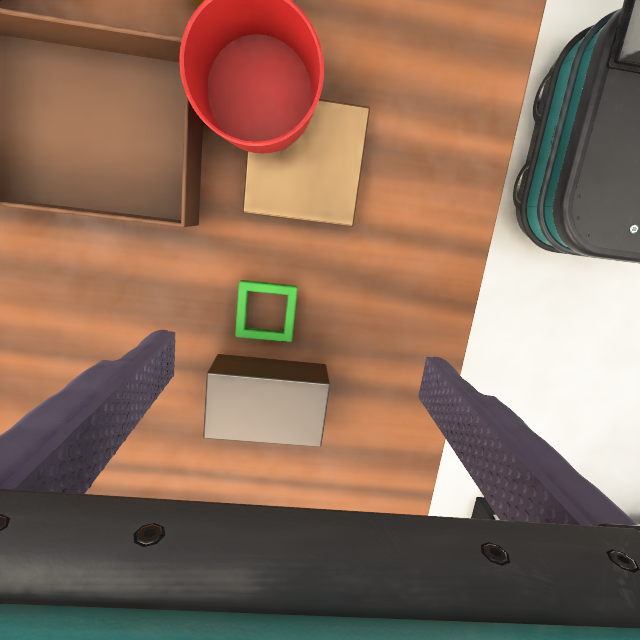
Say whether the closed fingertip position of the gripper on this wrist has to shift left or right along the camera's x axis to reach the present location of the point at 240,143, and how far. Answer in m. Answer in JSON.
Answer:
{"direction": "left", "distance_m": 0.040}

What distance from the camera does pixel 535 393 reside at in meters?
1.351

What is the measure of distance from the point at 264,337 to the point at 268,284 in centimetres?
4.7

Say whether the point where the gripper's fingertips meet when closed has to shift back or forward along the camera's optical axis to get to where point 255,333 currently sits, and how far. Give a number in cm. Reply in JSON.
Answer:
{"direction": "forward", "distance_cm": 13.8}

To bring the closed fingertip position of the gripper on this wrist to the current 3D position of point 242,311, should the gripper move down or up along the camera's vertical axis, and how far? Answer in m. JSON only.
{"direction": "up", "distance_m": 0.031}

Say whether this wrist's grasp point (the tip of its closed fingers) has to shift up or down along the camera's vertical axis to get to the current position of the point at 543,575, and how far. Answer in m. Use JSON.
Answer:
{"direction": "down", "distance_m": 0.019}

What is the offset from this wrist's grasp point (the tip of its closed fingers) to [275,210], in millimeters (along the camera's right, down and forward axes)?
(-26, -111, 109)

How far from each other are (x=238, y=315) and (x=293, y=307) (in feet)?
0.156

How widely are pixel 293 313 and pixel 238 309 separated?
0.154ft

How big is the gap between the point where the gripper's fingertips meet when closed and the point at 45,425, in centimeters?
11.9

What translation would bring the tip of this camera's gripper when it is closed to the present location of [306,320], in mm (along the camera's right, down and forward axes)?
(-3, -23, 148)

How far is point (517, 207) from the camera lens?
1130 mm

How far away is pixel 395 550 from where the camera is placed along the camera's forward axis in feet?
0.220

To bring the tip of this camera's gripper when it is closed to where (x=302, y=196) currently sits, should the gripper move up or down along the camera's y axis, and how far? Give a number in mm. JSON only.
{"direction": "up", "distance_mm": 122}

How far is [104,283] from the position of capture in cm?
33.6

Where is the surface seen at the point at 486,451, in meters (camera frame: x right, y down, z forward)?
(0.059, 0.046, 0.140)

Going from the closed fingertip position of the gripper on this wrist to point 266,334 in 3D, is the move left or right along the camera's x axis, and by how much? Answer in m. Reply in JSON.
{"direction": "left", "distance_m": 0.037}

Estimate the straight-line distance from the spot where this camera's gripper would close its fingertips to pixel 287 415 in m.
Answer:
0.135

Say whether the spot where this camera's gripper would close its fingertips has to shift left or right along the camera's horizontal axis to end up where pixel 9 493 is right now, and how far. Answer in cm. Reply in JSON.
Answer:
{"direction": "left", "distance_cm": 4.4}

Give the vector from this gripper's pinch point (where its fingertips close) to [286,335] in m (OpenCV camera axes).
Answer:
(-0.020, -0.010, 0.140)
